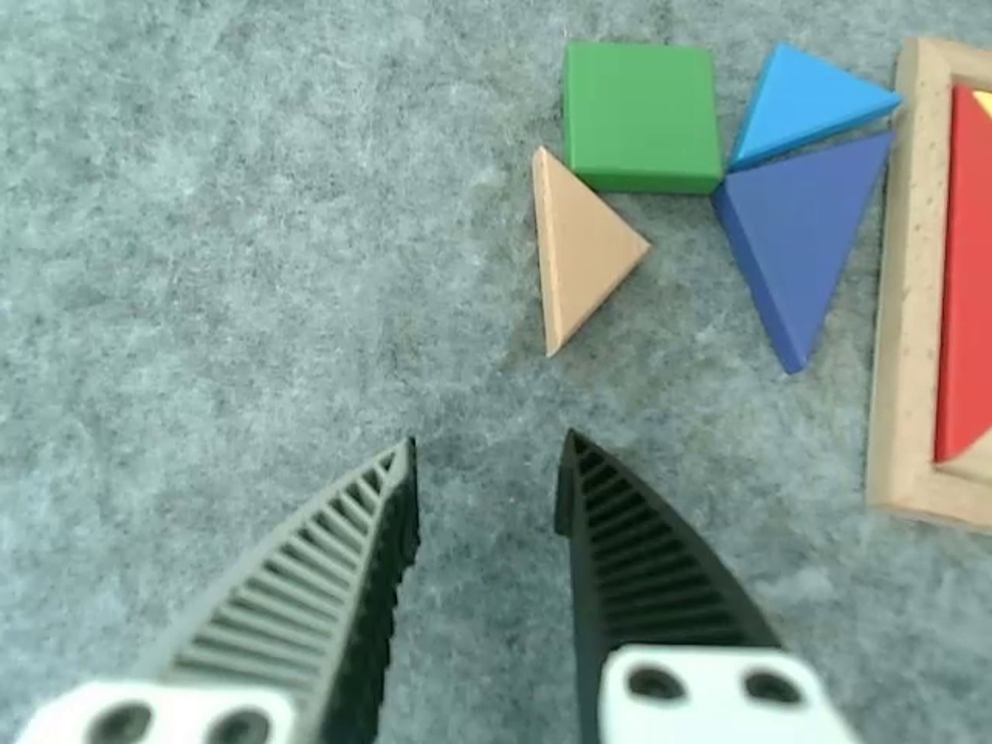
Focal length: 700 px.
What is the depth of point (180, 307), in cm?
15.1
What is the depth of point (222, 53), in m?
0.165
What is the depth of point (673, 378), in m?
0.158
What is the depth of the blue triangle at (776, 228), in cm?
15.8
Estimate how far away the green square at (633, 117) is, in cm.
16.2
